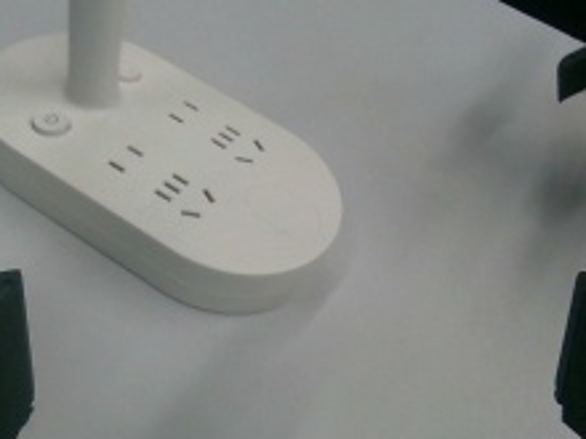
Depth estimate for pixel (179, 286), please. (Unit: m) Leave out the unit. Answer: 0.232
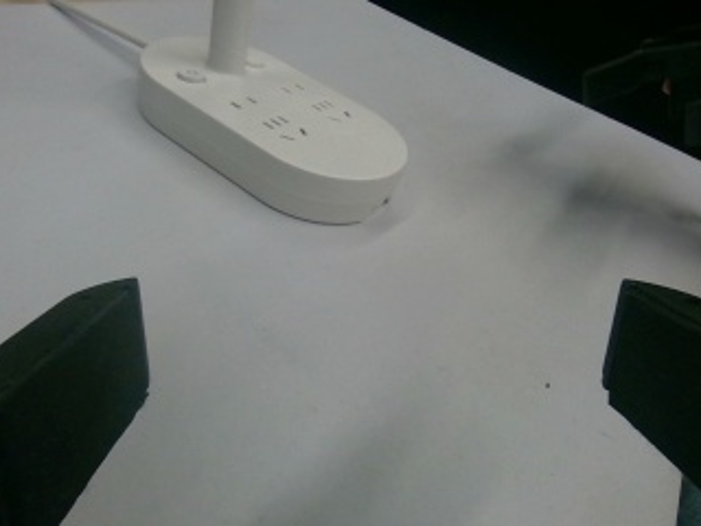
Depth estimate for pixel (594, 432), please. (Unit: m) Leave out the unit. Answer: 0.204
